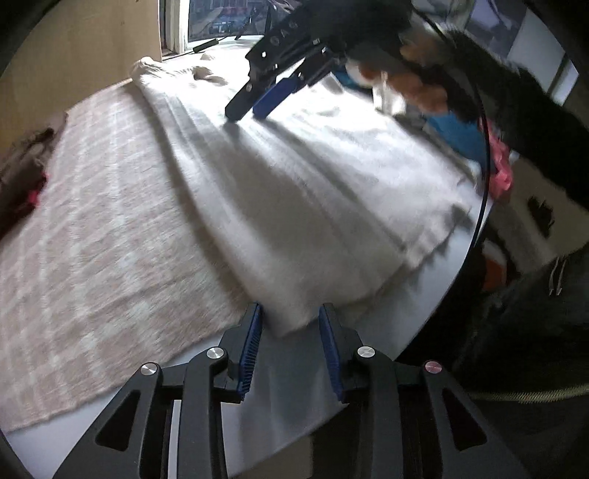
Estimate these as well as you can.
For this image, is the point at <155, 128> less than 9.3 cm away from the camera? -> no
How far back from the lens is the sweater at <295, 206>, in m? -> Roughly 0.156 m from the viewpoint.
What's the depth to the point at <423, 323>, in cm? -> 13.7 cm, roughly.
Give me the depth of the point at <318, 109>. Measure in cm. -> Roughly 23.9 cm.
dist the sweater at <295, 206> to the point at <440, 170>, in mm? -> Looks like 219 mm.
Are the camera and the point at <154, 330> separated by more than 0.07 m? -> yes
